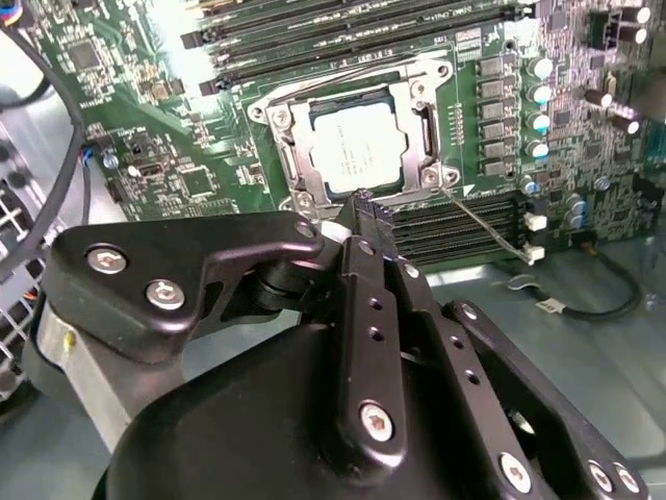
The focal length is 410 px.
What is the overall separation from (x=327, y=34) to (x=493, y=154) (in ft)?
0.336

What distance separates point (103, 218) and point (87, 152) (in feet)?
0.225

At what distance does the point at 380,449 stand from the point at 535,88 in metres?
0.196

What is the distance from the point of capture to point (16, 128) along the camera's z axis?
0.231 meters

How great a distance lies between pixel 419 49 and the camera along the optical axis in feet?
0.632

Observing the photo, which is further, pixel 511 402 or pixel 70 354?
pixel 511 402

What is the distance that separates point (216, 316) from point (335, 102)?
14.2 cm

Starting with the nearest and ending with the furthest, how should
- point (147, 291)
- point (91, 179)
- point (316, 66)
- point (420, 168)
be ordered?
1. point (147, 291)
2. point (316, 66)
3. point (420, 168)
4. point (91, 179)

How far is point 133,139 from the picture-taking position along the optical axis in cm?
22.0

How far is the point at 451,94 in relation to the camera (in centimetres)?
20.4

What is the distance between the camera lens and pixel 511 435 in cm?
7.2

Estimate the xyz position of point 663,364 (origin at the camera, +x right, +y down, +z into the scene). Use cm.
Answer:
(14.3, 5.0, 17.6)

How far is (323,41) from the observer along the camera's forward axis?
19.0cm

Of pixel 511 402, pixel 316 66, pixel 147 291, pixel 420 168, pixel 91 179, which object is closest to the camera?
pixel 147 291

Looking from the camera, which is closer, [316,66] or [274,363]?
[274,363]

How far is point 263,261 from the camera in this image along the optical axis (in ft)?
0.333

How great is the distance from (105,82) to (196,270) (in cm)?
17.5

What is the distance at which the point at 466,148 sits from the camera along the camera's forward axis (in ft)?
0.717

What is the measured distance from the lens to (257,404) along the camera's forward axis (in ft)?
0.211

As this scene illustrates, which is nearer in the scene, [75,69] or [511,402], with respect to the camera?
[511,402]

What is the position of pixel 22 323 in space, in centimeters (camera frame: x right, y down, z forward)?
(-17.7, 4.3, 23.4)

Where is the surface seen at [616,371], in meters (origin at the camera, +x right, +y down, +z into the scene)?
(0.125, 0.054, 0.179)

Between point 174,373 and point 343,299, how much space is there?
3.7 centimetres
